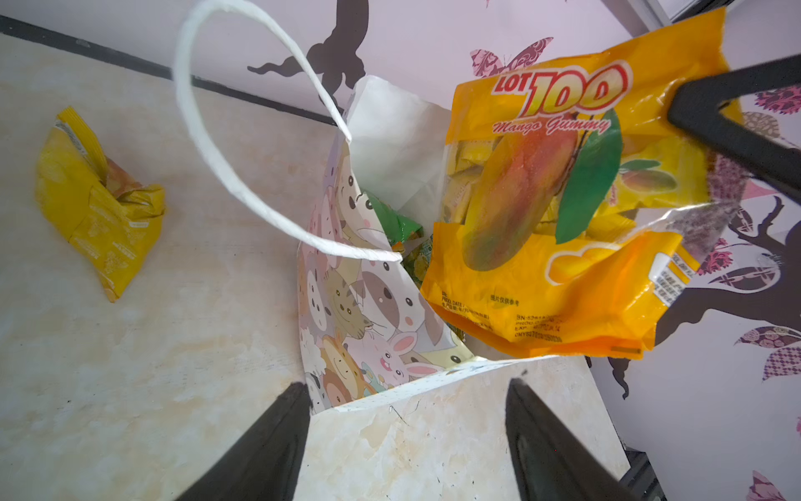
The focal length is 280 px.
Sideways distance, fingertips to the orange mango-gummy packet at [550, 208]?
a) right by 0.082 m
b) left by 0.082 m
a) right by 0.082 m
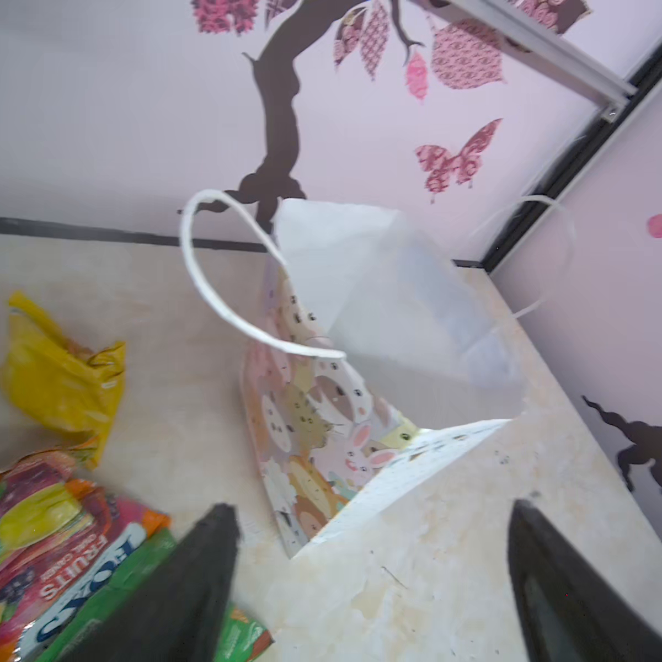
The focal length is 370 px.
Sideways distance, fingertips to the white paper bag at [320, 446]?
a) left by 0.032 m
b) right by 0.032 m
a) left by 0.032 m
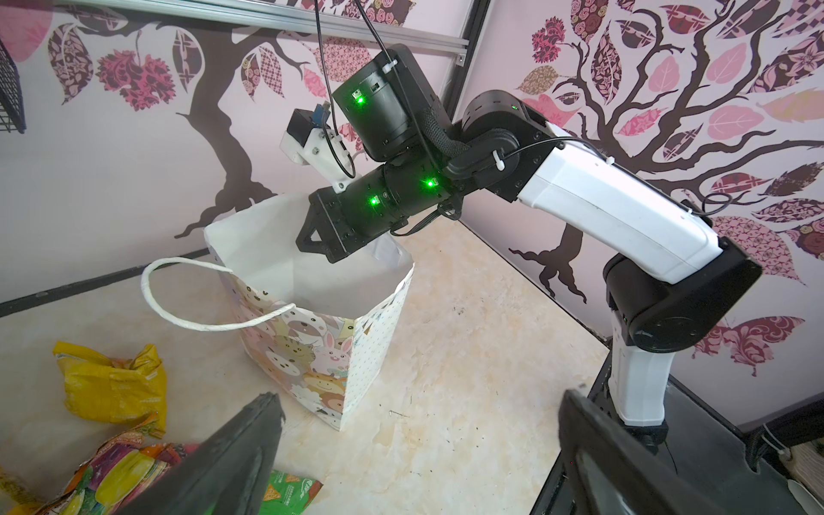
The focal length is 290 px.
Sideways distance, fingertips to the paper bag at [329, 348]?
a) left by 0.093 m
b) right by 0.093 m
a) left by 0.093 m
